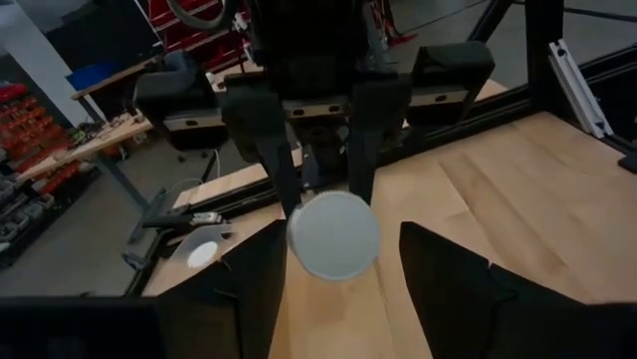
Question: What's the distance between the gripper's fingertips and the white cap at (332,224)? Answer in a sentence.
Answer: Right now, the white cap at (332,224) is 20 mm from the gripper tips.

